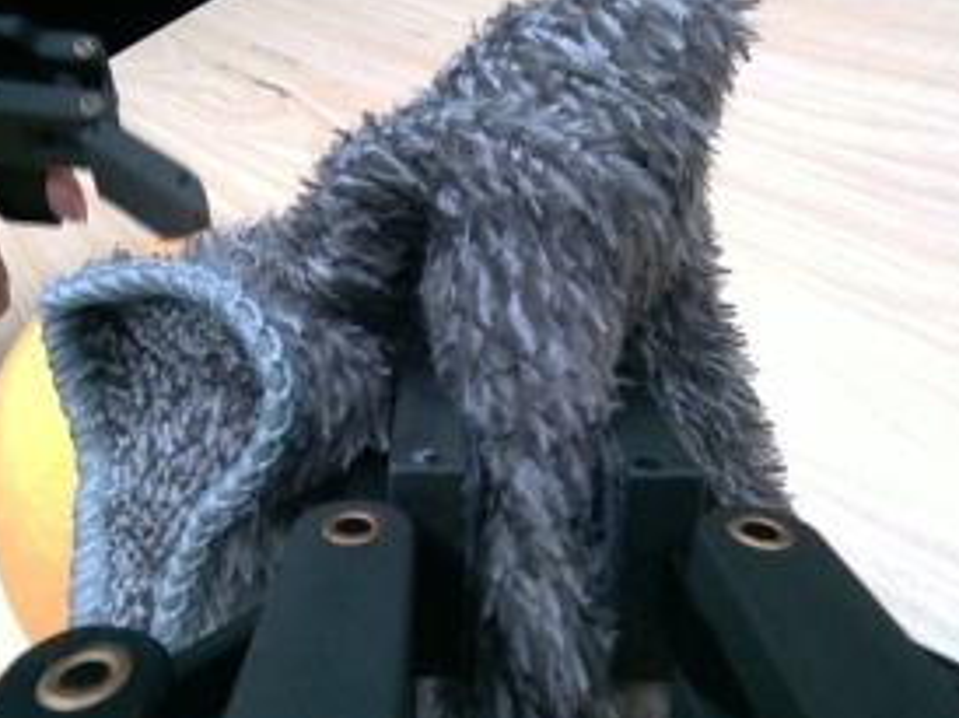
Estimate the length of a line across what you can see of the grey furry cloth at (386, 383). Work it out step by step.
Real span: about 9.2 cm
Opposite edges: (63, 405), (744, 359)
Span in pixels = sqrt((744 - 63)^2 + (405 - 359)^2) = 683 px
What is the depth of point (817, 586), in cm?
6.2
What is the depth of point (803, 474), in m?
0.202
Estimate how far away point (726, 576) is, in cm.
6.3
